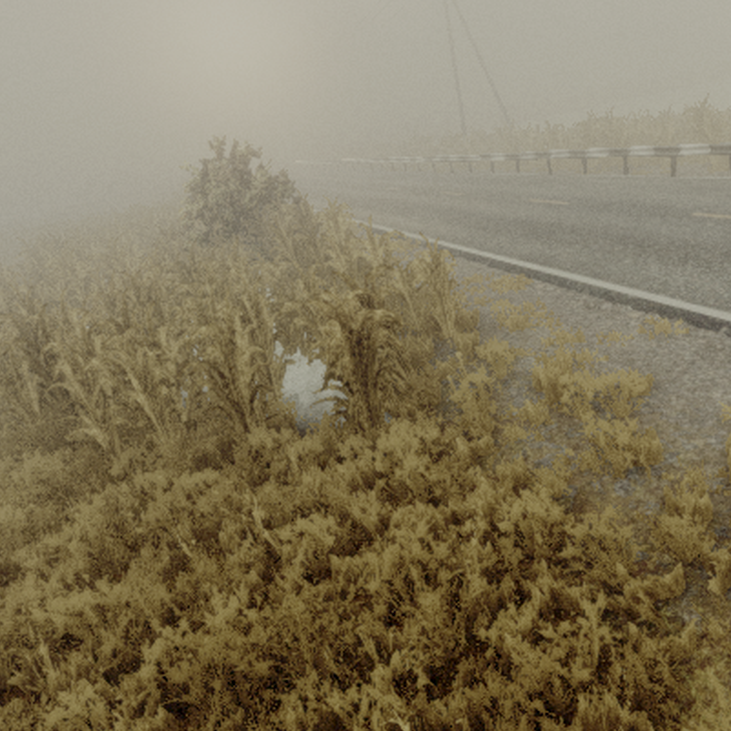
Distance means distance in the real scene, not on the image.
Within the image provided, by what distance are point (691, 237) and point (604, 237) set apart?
5.76ft

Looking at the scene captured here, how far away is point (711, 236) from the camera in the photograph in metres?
9.67

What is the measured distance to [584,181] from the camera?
17.6m

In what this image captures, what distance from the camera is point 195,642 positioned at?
4553 mm

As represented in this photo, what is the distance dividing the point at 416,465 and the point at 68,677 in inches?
129

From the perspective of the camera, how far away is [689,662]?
3648 millimetres

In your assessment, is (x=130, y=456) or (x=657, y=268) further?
(x=657, y=268)

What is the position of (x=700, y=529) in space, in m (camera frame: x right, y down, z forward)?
(2.33, 1.13, 3.90)

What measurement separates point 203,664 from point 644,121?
2219 centimetres

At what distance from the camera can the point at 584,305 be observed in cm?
894

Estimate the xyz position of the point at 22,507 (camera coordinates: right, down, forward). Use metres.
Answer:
(-3.85, 1.58, 7.28)

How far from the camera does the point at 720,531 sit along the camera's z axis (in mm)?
4299

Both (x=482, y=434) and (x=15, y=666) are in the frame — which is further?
(x=482, y=434)

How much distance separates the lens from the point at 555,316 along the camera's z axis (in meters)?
8.84

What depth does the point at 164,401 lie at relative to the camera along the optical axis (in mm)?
7415

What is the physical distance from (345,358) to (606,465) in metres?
2.95

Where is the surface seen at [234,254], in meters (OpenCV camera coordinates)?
(-2.60, -2.30, 12.06)

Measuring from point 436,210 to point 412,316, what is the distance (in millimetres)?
9936

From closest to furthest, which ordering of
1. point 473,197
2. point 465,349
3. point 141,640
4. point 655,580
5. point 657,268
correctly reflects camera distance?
point 655,580, point 141,640, point 465,349, point 657,268, point 473,197

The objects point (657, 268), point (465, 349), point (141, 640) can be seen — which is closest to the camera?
point (141, 640)

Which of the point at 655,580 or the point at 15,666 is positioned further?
the point at 15,666

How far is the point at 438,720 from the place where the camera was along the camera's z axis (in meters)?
3.62

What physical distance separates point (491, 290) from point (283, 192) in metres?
8.46
